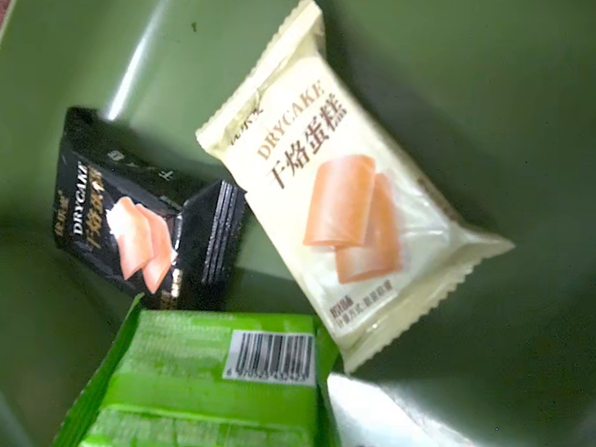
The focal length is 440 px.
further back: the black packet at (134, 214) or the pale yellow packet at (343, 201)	black packet
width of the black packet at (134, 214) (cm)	4.4
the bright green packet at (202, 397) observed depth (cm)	11.8
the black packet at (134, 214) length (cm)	7.3
